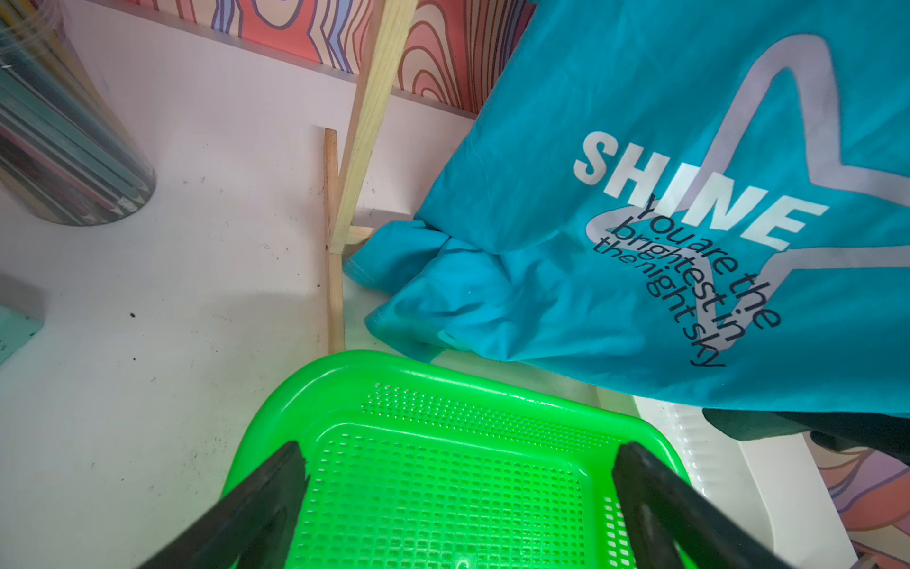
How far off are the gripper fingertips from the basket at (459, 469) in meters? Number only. 0.237
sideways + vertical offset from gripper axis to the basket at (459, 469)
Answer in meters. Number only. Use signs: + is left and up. (-0.003, -0.197)
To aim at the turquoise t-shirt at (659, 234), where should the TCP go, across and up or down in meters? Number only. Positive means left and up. (-0.141, +0.015)
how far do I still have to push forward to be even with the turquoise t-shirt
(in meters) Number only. 0.148
